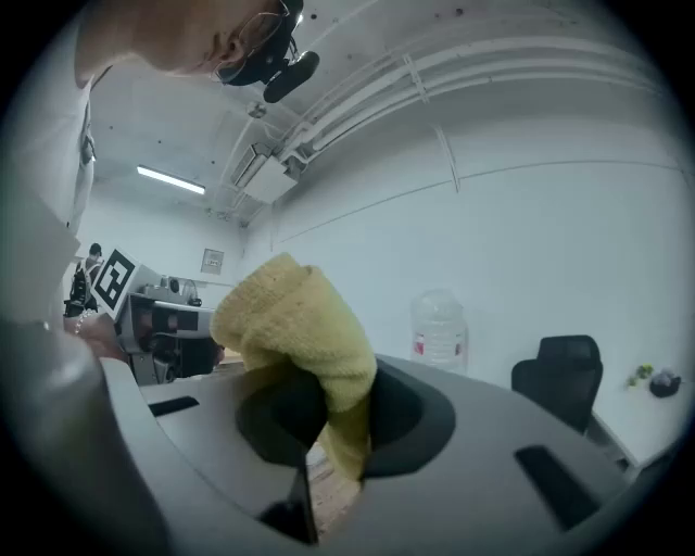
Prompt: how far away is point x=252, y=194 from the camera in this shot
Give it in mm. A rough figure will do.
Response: 2120

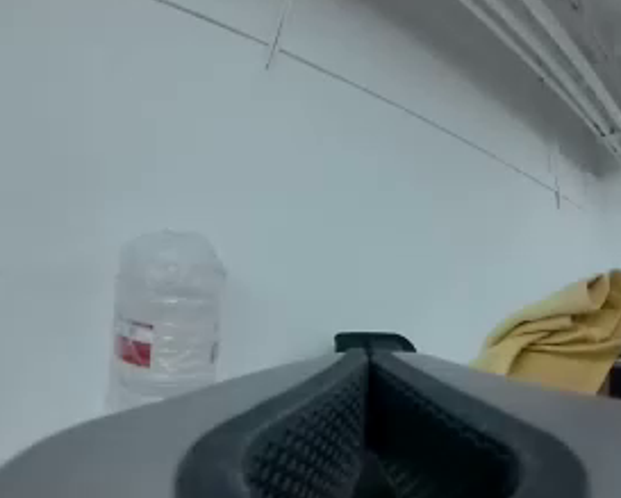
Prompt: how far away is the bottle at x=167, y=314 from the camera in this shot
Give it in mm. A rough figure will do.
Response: 738

